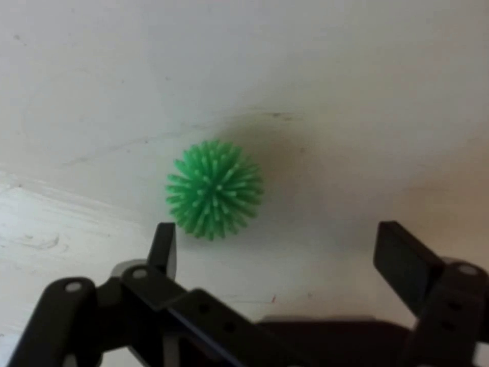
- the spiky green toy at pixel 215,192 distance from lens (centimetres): 14.3
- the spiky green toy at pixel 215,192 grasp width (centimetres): 3.5
